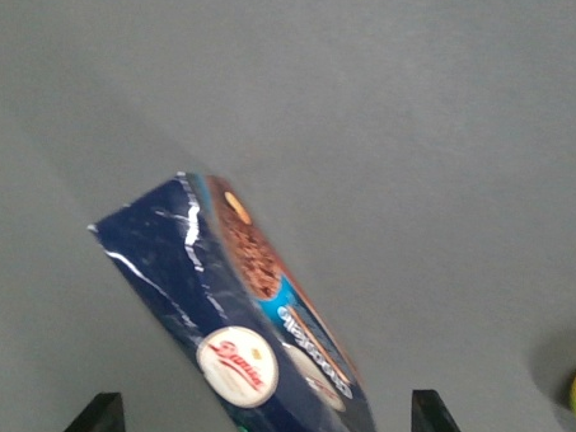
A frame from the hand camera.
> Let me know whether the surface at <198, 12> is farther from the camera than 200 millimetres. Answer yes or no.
Yes
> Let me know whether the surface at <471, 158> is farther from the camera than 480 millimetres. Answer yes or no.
No
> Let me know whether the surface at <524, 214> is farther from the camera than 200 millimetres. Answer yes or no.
Yes
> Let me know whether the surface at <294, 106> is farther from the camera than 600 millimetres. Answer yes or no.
No
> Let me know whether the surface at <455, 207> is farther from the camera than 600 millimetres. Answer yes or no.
No
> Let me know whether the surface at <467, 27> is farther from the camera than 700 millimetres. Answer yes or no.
No
